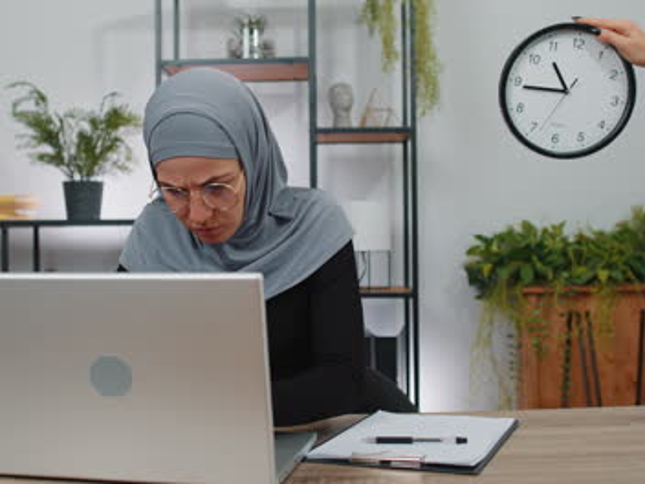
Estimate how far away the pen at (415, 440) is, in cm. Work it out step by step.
Edges: (374, 440), (468, 440)
Physical size parallel to the image plane ≈ 13.0 cm
Size in pixels = 468 - 374 = 94 px
Focal length ≈ 770 px
Distance = focal length * physical size / size in pixels = 770 * 13.0 / 94 = 106.5 cm
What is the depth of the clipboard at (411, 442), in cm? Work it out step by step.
Edges: (305, 459), (518, 420)
Physical size parallel to the image plane ≈ 29.6 cm
Size in pixels = sqrt((518 - 305)^2 + (459 - 420)^2) = 217 px
Distance = focal length * physical size / size in pixels = 770 * 29.6 / 217 = 105.0 cm
